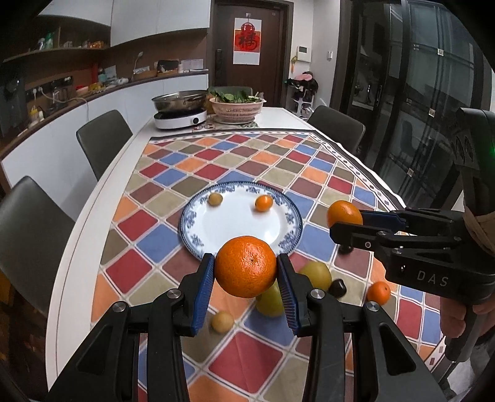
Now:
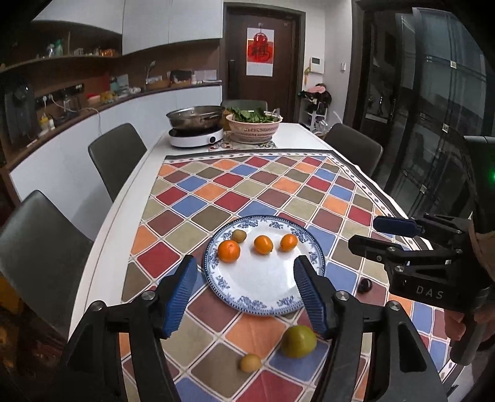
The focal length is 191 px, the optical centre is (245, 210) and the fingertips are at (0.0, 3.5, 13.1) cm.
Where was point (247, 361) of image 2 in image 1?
[220, 319]
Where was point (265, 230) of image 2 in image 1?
[242, 194]
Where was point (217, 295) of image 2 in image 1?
[191, 252]
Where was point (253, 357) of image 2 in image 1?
[225, 315]
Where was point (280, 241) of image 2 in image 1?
[255, 201]
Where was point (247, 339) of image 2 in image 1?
[220, 297]
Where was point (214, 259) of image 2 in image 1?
[190, 220]
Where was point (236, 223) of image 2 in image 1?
[214, 188]
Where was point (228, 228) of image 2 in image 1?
[205, 193]
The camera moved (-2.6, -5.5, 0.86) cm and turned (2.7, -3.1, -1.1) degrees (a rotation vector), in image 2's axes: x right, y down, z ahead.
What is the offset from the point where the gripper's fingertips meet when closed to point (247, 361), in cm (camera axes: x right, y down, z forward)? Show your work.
Match in image 1: (220, 319)
Lens distortion: too large to triangulate
Depth by eye ≈ 18.5 cm
Right of the camera ≈ 0.3 cm
Down from the camera ≈ 19.0 cm
Offset = (right, down, depth) - fingertips = (0.3, 19.0, 18.5) - (0.0, 3.5, 13.1) = (0.3, 15.5, 5.4) cm
If I closed now, would that point be between the fingertips? no
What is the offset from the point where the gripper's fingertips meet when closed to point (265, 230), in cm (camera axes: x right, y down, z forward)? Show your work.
Match in image 1: (242, 194)
Lens distortion: small
Corrected for the turn = (242, 194) rotated by (-2.7, 3.1, 1.1) degrees = (253, 203)
Parallax in y = 203 - 230 = -27 px
Pixels from centre = 203 - 210 = -7 px
Depth = (focal length · move down - pixels from centre · move ahead) / parallax = (191 · (-5.5) - (-7) · 0.86) / (-27) = (-1050.5 - (-6.02)) / (-27) = -1044.48 / (-27) = 38.7 cm
Right of the camera = (x - centre x) · depth / focal length = (265 - 245) · 38.7 / 191 = 4.1 cm
Down from the camera = (y - centre y) · depth / focal length = (230 - 210) · 38.7 / 191 = 4.1 cm
Offset = (right, down, depth) - fingertips = (4.1, 4.1, 38.7) - (0.0, 3.5, 13.1) = (4.1, 0.6, 25.6) cm
If I closed now, would that point be between the fingertips? no
